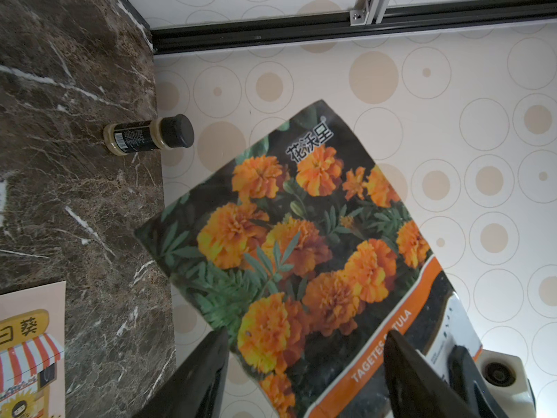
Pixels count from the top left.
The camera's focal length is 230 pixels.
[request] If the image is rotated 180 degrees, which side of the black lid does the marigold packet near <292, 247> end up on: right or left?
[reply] left
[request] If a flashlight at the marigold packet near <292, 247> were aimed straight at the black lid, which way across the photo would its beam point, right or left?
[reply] left
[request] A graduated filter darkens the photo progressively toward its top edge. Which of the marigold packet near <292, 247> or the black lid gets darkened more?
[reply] the black lid
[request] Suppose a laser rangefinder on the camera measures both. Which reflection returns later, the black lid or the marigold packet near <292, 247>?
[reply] the black lid
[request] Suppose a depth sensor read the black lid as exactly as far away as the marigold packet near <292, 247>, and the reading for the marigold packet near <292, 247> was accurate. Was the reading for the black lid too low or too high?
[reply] too low
